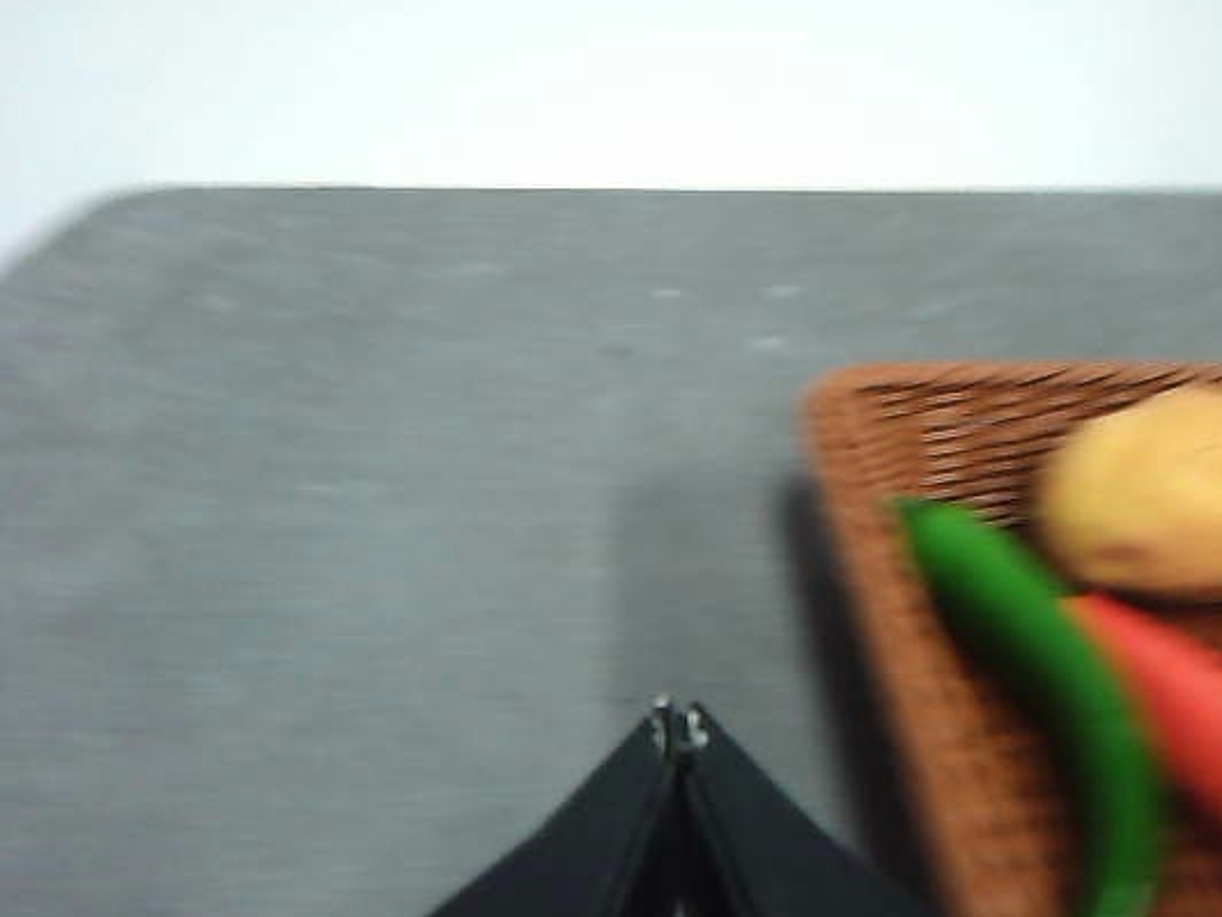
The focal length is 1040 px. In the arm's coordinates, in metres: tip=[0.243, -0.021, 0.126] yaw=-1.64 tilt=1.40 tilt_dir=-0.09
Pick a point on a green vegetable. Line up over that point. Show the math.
Green vegetable: pixel (1050, 688)
Where the gripper would land: below the picture
Offset right in the picture ≈ 0.099 m
Offset up in the picture ≈ 0.117 m
Picture right, in the arm's axes = (cos(yaw), sin(yaw)) = (cos(-1.64), sin(-1.64)) = (-0.069, -0.998)
Picture up, in the arm's axes = (-sin(yaw), cos(yaw)) = (0.998, -0.069)
Move = offset right × picture right + offset up × picture up = 0.099 × (-0.069, -0.998) + 0.117 × (0.998, -0.069) = (0.110, -0.107) m
Goal = tip + move = (0.243, -0.021) + (0.110, -0.107) = (0.353, -0.128) m
Distance to move = √(0.110² + (-0.107)²) = 0.153 m
Lined up before moving (within 0.02 m)? 0.153 ≥ 0.02, so no
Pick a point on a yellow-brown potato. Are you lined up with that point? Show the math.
Yellow-brown potato: pixel (1202, 492)
Where the gripper would land: below the picture
Offset right in the picture ≈ 0.150 m
Offset up in the picture ≈ 0.168 m
Picture right, in the arm's axes = (cos(yaw), sin(yaw)) = (cos(-1.64), sin(-1.64)) = (-0.069, -0.998)
Picture up, in the arm's axes = (-sin(yaw), cos(yaw)) = (0.998, -0.069)
Move = offset right × picture right + offset up × picture up = 0.150 × (-0.069, -0.998) + 0.168 × (0.998, -0.069) = (0.157, -0.161) m
Goal = tip + move = (0.243, -0.021) + (0.157, -0.161) = (0.400, -0.182) m
Distance to move = √(0.157² + (-0.161)²) = 0.225 m
Lined up (within 0.02 m)? 0.225 ≥ 0.02, so no
